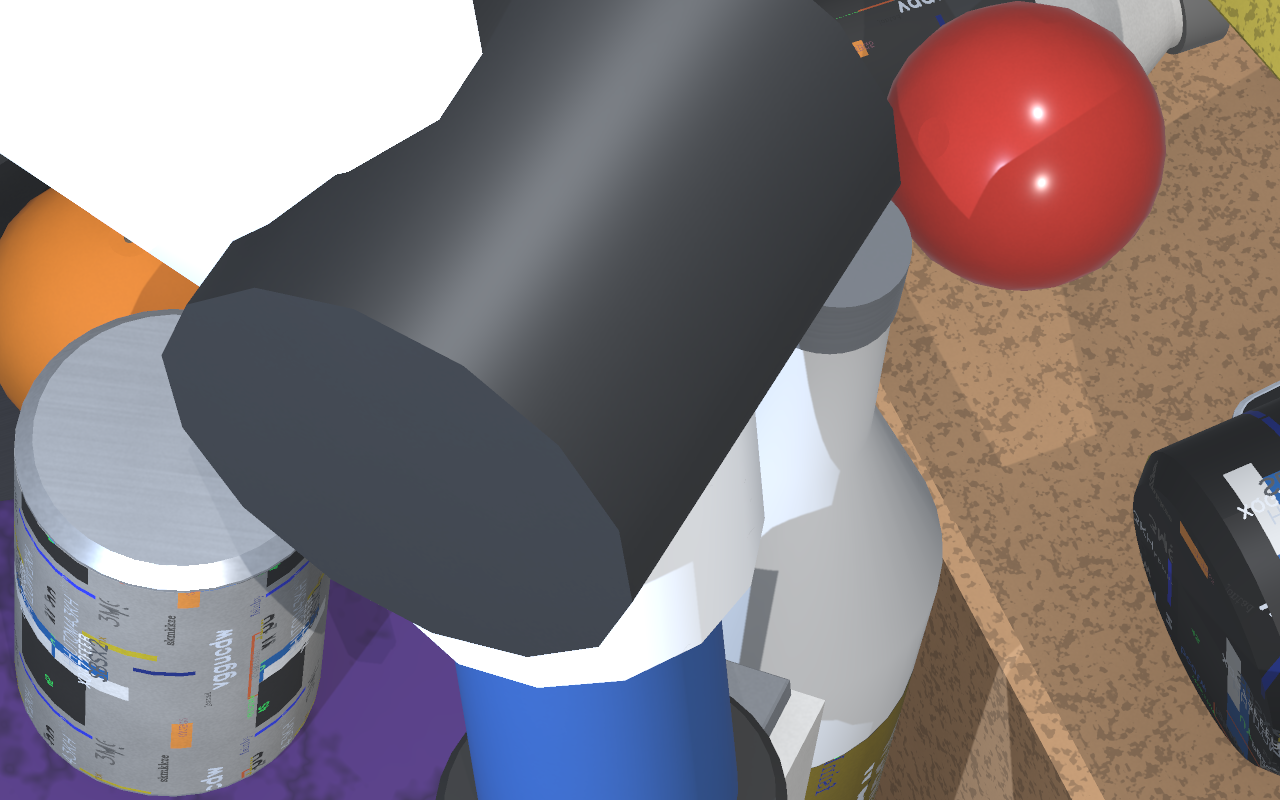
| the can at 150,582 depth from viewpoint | 1.181 metres |
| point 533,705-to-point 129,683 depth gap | 0.308 metres |
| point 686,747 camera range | 0.932 metres |
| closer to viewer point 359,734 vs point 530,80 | Point 530,80 |
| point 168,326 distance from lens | 1.212 metres |
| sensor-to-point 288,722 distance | 1.267 metres |
